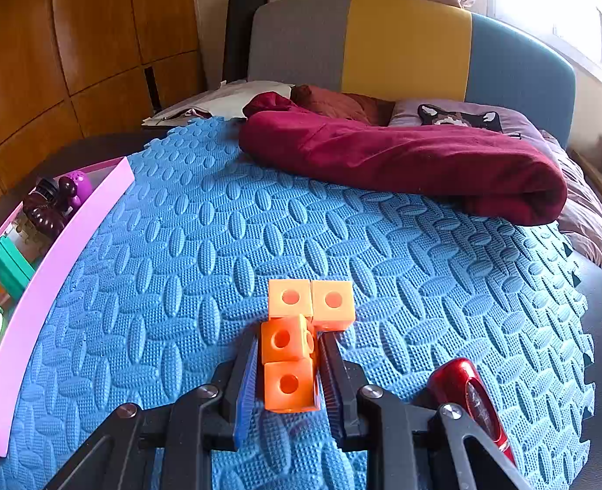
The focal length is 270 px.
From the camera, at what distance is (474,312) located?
13.8 cm

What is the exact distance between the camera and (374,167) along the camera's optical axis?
211 millimetres

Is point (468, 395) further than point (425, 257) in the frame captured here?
No

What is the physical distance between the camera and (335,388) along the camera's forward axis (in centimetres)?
8.0

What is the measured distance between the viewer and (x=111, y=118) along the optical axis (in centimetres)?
84.3

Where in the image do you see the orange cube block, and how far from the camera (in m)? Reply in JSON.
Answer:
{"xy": [290, 354], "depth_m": 0.101}

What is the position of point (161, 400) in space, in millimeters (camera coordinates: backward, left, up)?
(-102, 69, -75)

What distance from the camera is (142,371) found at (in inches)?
4.39

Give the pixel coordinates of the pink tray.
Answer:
(33, 279)

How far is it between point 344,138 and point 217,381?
0.214 m

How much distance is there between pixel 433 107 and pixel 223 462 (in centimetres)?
74.4

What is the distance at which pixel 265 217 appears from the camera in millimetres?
198

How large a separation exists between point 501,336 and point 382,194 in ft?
0.485

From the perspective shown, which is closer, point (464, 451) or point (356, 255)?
point (464, 451)

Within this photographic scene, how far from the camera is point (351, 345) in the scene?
12.6cm

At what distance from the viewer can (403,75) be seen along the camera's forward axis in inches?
25.15

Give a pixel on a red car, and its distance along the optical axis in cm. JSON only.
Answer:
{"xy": [467, 395], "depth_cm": 8.3}

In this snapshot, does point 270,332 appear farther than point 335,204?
No

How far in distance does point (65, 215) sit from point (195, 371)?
8.71 inches

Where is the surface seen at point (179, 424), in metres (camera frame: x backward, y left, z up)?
(-0.057, 0.034, -0.049)
